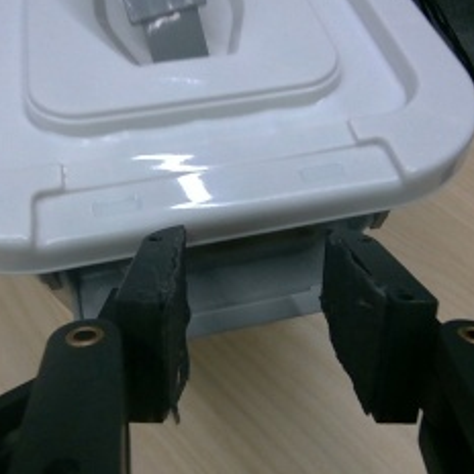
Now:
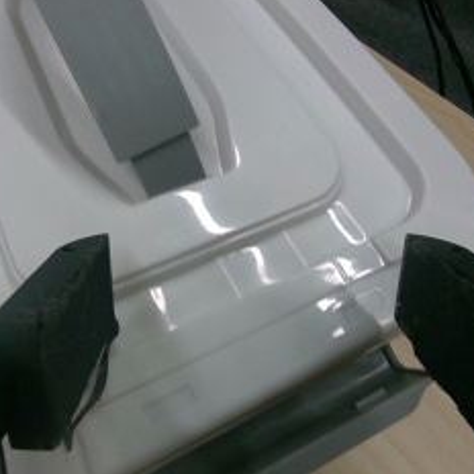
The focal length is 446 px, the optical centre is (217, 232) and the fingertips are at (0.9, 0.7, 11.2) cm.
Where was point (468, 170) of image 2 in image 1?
[468, 82]
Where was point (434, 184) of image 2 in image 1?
[427, 88]
